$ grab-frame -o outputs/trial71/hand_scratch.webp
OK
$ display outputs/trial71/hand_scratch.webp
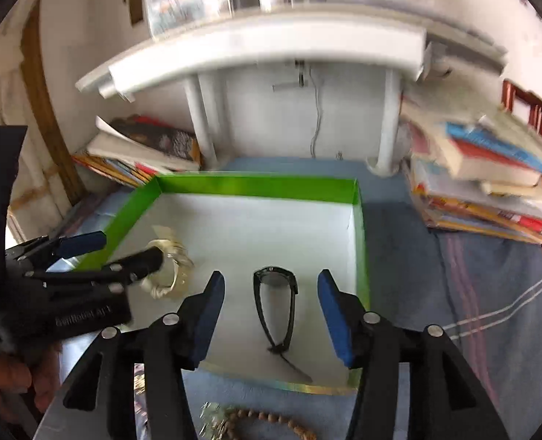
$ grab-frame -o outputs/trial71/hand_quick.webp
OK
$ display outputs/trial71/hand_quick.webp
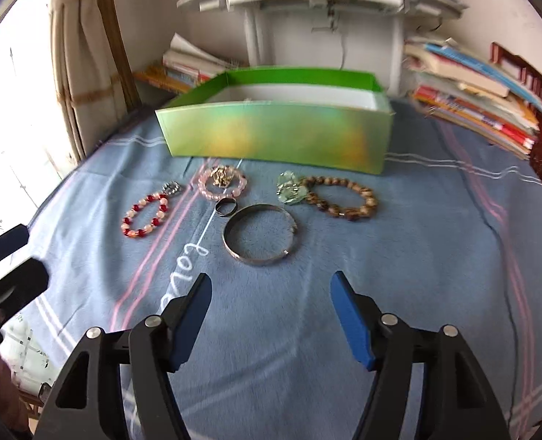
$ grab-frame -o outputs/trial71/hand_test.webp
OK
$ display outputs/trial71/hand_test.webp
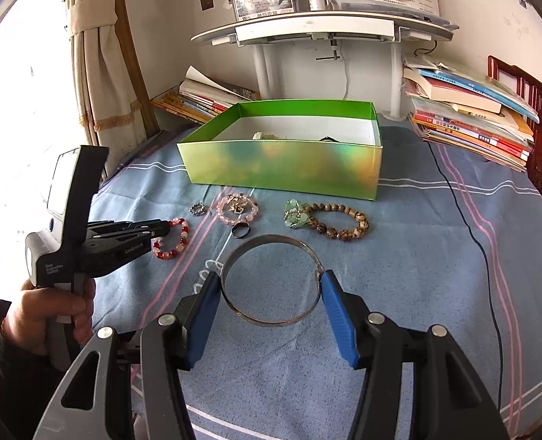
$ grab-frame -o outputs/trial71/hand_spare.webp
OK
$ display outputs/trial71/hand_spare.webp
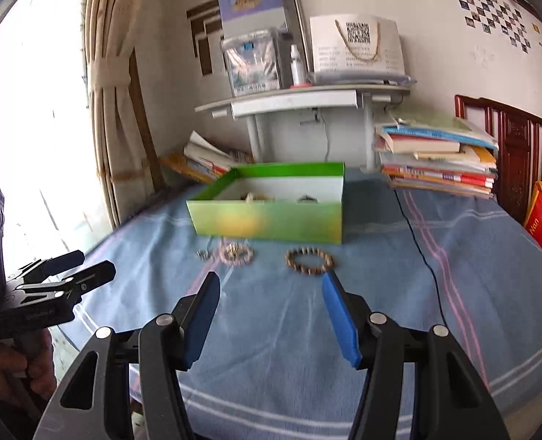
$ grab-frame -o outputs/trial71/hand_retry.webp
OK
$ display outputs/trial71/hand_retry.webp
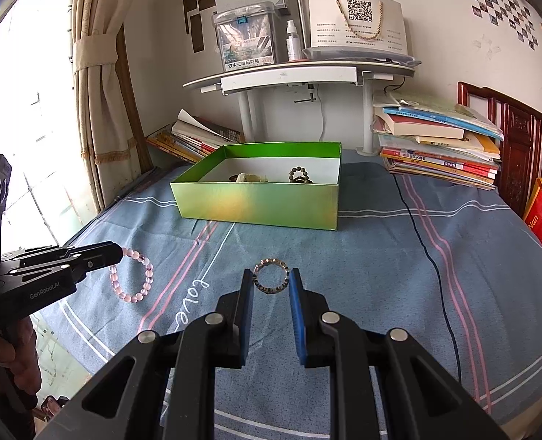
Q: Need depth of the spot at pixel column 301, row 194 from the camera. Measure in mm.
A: 295 millimetres
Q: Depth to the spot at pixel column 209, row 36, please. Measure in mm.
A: 519 millimetres
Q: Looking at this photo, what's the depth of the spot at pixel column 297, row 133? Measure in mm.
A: 663 millimetres
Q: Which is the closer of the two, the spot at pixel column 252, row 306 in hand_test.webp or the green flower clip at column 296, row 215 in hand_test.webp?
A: the spot at pixel column 252, row 306 in hand_test.webp
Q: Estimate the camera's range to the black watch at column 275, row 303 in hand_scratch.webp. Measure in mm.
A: 202 millimetres
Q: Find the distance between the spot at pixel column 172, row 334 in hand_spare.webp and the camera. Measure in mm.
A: 68 millimetres
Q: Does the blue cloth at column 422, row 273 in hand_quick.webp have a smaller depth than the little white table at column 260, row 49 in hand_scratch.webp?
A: no
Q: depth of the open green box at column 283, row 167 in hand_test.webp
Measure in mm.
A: 266 millimetres
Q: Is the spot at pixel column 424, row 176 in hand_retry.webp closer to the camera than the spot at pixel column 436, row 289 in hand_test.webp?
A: no
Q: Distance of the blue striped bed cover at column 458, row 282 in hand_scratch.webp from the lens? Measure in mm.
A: 184 millimetres
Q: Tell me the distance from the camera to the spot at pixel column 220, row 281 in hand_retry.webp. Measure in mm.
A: 262 millimetres
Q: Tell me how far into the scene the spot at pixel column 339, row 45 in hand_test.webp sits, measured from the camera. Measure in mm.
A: 432 millimetres
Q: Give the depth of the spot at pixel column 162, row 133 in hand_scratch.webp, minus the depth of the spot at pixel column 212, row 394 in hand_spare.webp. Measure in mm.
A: 245 millimetres
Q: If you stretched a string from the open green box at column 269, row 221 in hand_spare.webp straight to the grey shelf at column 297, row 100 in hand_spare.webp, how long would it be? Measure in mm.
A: 229 millimetres
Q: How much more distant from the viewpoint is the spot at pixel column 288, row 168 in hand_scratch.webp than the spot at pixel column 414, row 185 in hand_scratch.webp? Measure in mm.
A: 148 millimetres
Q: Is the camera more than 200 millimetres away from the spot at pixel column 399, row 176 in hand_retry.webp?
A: yes
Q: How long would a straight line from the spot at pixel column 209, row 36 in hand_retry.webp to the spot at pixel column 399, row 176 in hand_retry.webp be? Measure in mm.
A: 692 millimetres
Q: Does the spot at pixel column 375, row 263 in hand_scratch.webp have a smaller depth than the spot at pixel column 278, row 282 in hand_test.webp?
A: no
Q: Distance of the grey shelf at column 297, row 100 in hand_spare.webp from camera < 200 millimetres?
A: no
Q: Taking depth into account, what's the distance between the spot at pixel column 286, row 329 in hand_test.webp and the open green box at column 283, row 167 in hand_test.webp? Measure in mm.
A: 182 millimetres
